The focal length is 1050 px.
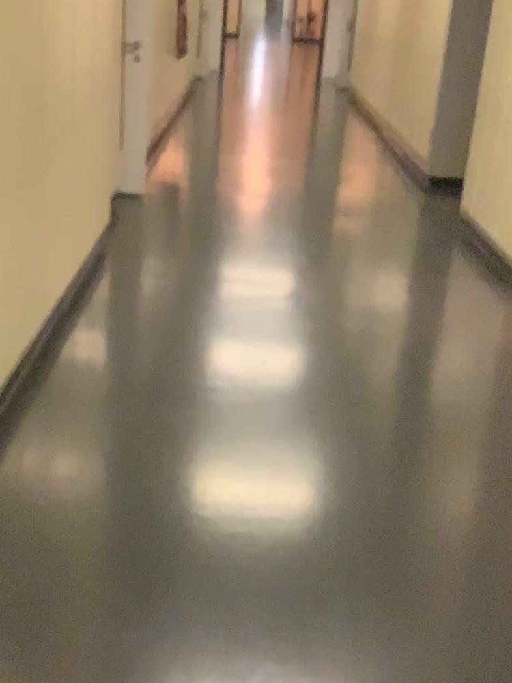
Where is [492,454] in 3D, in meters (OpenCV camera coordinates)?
(0.80, 0.38, 3.57)

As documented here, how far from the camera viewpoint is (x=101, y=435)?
3.47m

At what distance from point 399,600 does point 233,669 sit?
53cm

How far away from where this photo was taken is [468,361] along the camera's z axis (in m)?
4.50

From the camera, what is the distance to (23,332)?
3998mm

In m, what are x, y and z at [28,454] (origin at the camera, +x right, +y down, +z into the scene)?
(-0.72, 0.36, 3.29)

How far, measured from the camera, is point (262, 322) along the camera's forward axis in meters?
4.79

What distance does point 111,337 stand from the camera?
445cm

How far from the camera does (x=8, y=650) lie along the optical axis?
228 cm

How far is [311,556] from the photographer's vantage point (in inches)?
110

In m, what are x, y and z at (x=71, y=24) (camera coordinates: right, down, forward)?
(-0.78, -1.33, 4.53)

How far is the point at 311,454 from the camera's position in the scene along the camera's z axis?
11.3 ft

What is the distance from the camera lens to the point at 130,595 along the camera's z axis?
2.53 m
